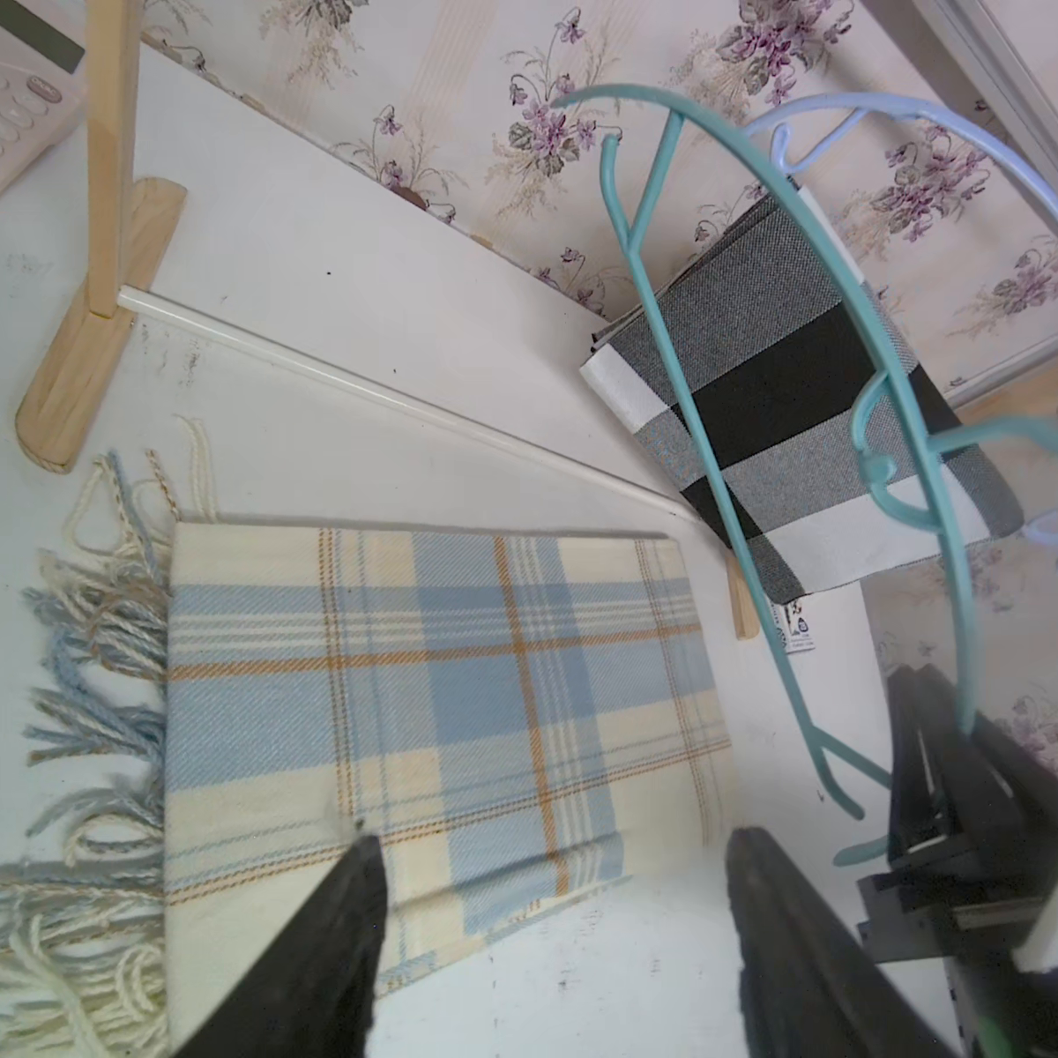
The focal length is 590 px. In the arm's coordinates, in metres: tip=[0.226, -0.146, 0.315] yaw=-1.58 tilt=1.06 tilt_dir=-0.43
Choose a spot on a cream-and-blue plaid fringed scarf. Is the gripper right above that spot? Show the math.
Cream-and-blue plaid fringed scarf: pixel (450, 692)
Going straight down, the gripper lands at: (227, 836)
Offset right in the image ≈ 0.117 m
Offset up in the image ≈ 0.082 m
Image right, in the arm's axes = (cos(yaw), sin(yaw)) = (cos(-1.58), sin(-1.58)) = (-0.009, -1.000)
Image up, in the arm's axes = (-sin(yaw), cos(yaw)) = (1.000, -0.009)
Move = offset right · image right + offset up · image up = 0.117 · (-0.009, -1.000) + 0.082 · (1.000, -0.009) = (0.081, -0.118) m
Target = tip + move = (0.226, -0.146) + (0.081, -0.118) = (0.307, -0.264) m
Length of the move = √(0.081² + (-0.118)²) = 0.143 m
Lined up (within 0.02 m)? 0.143 ≥ 0.02, so no
